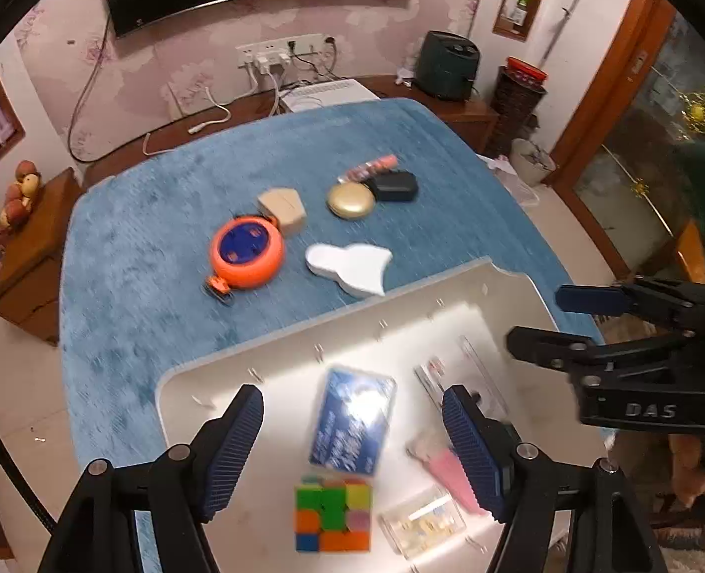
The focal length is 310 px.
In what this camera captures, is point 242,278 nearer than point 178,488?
No

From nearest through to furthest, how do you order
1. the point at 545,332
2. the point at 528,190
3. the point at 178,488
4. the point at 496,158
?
the point at 178,488
the point at 545,332
the point at 528,190
the point at 496,158

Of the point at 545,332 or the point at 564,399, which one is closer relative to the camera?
the point at 545,332

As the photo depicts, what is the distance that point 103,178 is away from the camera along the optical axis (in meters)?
0.789

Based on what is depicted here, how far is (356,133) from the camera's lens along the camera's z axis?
436mm

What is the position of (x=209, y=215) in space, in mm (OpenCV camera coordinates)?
(-175, -90, 343)

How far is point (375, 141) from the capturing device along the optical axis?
1.406 ft

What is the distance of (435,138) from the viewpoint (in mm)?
448

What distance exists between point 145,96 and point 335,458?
1.249 m

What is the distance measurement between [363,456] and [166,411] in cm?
15.1

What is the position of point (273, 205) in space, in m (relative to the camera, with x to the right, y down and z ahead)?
(-0.087, -0.092, 0.327)

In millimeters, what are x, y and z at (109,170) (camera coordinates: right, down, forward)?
(-883, -448, 805)

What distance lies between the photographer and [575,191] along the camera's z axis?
53.22 inches

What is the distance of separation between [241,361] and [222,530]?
0.131 m

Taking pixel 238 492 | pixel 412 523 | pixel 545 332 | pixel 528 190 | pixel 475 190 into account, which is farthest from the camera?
pixel 528 190

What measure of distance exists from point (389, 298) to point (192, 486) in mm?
177

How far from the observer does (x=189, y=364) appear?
0.182m

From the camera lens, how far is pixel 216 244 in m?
0.287

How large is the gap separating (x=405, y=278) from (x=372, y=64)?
4.083 feet

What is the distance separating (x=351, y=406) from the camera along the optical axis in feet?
0.743

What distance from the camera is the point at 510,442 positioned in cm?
7.2

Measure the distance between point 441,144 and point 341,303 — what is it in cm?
32.2

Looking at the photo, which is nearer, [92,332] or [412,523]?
[412,523]
